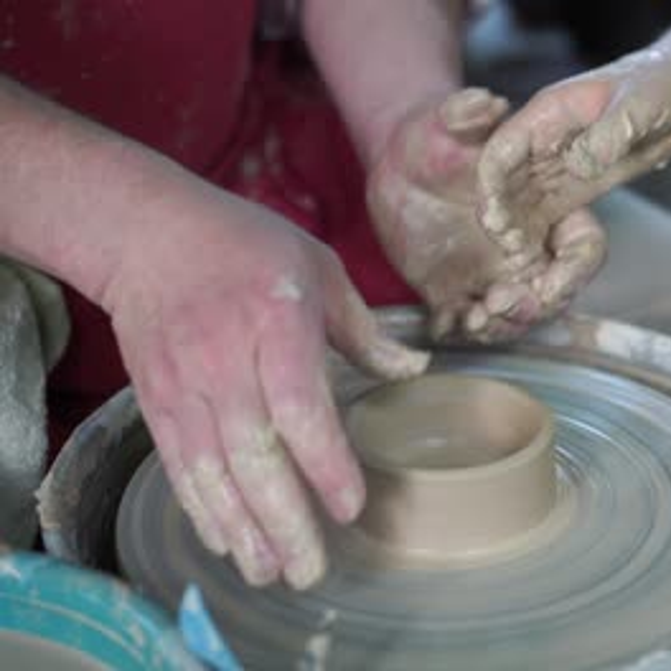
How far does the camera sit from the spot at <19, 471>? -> About 977mm.
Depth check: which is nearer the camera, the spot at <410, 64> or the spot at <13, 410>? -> The spot at <13, 410>.
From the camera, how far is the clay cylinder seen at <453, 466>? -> About 1011mm.
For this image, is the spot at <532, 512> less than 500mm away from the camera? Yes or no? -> No.
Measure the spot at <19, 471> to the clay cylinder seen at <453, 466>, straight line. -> About 199mm.
